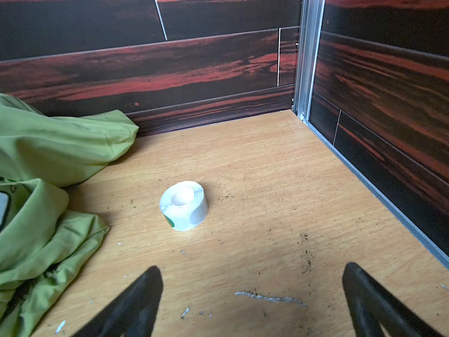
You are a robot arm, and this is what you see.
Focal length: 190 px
[INFO] the white tape roll/the green fabric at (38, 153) closer to jaws: The white tape roll.
